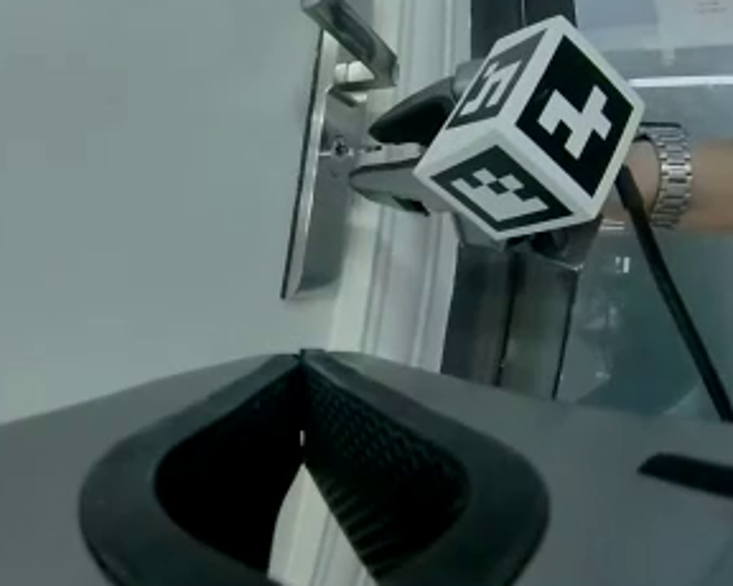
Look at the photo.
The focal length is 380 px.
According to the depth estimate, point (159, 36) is 160 mm from the camera.
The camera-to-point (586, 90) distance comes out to 140 mm.
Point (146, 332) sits 208 mm from the camera.
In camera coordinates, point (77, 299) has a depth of 166 mm.
